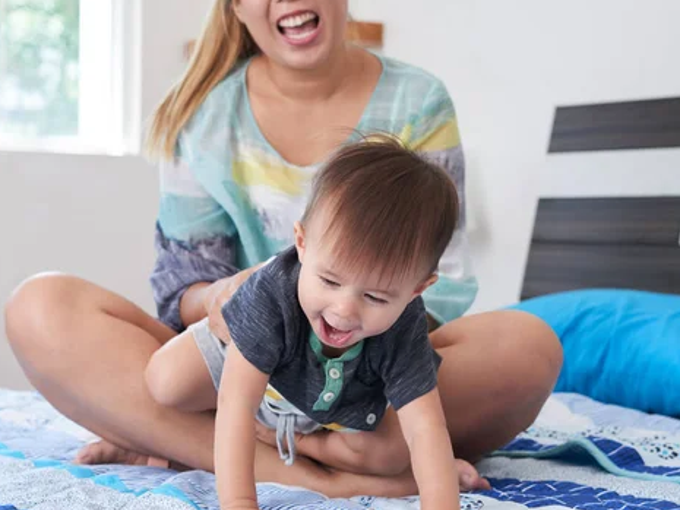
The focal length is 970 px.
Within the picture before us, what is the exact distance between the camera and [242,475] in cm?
99

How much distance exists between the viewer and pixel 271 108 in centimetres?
152

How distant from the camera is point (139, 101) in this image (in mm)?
3105

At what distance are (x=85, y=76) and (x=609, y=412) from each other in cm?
209

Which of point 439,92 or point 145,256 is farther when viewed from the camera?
point 145,256

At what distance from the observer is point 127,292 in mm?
3040

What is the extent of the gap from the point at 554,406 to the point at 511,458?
411 mm

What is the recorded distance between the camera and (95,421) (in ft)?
4.29

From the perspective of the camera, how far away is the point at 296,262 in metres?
1.08

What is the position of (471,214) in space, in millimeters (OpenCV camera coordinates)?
(378, -118, 2788)

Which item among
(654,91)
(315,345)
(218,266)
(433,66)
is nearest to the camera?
(315,345)

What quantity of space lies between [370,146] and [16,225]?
2.01 meters

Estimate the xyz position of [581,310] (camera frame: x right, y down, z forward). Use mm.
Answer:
(492, 113, 1982)

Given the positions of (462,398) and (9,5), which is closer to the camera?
(462,398)

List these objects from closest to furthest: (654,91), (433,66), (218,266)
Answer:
(218,266) < (654,91) < (433,66)

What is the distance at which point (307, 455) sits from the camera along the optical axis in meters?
1.23

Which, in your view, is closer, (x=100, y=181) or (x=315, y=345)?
(x=315, y=345)

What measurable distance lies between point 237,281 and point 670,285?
1.35 metres

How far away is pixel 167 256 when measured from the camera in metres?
1.49

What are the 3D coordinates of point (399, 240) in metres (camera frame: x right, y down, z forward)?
(0.06, -0.01, 0.96)

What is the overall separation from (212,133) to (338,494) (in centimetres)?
60

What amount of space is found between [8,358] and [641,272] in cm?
177

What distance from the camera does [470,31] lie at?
9.32 feet
